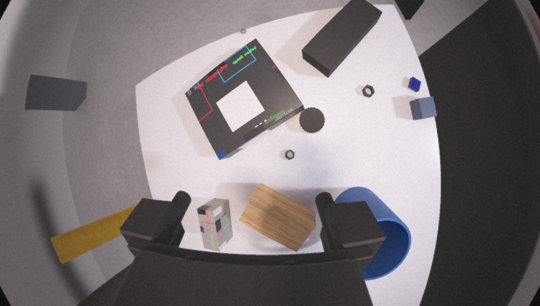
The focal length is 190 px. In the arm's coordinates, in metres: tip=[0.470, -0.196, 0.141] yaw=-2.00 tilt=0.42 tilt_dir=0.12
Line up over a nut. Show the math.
Nut: pixel (290, 158)
Spot straight below the gripper: (289, 160)
Error right in the picture ≈ 0.003 m
Error up in the picture ≈ 0.003 m
Picture right, in the arm's axes = (cos(yaw), sin(yaw)) = (cos(-2.00), sin(-2.00)) = (-0.416, -0.909)
Picture up, in the arm's axes = (-sin(yaw), cos(yaw)) = (0.909, -0.416)
Move = error right · picture right + error up · picture up = 0.003 · (-0.416, -0.909) + 0.003 · (0.909, -0.416) = (0.001, -0.004) m
New position = tip + move = (0.470, -0.196) + (0.001, -0.004) = (0.471, -0.200) m
Distance to move = √(0.001² + (-0.004)²) = 0.004 m
Already lined up (within 0.02 m)? 0.004 < 0.02, so yes
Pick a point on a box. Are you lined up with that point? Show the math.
Box: pixel (242, 100)
Spot straight below the gripper: (289, 160)
Error right in the picture ≈ -0.056 m
Error up in the picture ≈ 0.082 m
Picture right, in the arm's axes = (cos(yaw), sin(yaw)) = (cos(-2.00), sin(-2.00)) = (-0.416, -0.909)
Picture up, in the arm's axes = (-sin(yaw), cos(yaw)) = (0.909, -0.416)
Move = error right · picture right + error up · picture up = -0.056 · (-0.416, -0.909) + 0.082 · (0.909, -0.416) = (0.098, 0.017) m
New position = tip + move = (0.470, -0.196) + (0.098, 0.017) = (0.568, -0.179) m
Distance to move = √(0.098² + 0.017²) = 0.099 m
Lined up (within 0.02 m)? 0.099 ≥ 0.02, so no
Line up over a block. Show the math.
Block: pixel (279, 217)
Spot straight below the gripper: (289, 160)
Error right in the picture ≈ -0.005 m
Error up in the picture ≈ -0.069 m
Picture right, in the arm's axes = (cos(yaw), sin(yaw)) = (cos(-2.00), sin(-2.00)) = (-0.416, -0.909)
Picture up, in the arm's axes = (-sin(yaw), cos(yaw)) = (0.909, -0.416)
Move = error right · picture right + error up · picture up = -0.005 · (-0.416, -0.909) + (-0.069) · (0.909, -0.416) = (-0.061, 0.033) m
New position = tip + move = (0.470, -0.196) + (-0.061, 0.033) = (0.409, -0.163) m
Distance to move = √((-0.061)² + 0.033²) = 0.069 m
Already lined up (within 0.02 m)? 0.069 ≥ 0.02, so no
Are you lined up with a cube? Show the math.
Cube: pixel (423, 108)
Spot straight below the gripper: (289, 160)
Error right in the picture ≈ 0.195 m
Error up in the picture ≈ 0.078 m
Picture right, in the arm's axes = (cos(yaw), sin(yaw)) = (cos(-2.00), sin(-2.00)) = (-0.416, -0.909)
Picture up, in the arm's axes = (-sin(yaw), cos(yaw)) = (0.909, -0.416)
Move = error right · picture right + error up · picture up = 0.195 · (-0.416, -0.909) + 0.078 · (0.909, -0.416) = (-0.010, -0.210) m
New position = tip + move = (0.470, -0.196) + (-0.010, -0.210) = (0.460, -0.406) m
Distance to move = √((-0.010)² + (-0.210)²) = 0.210 m
Lined up (within 0.02 m)? 0.210 ≥ 0.02, so no
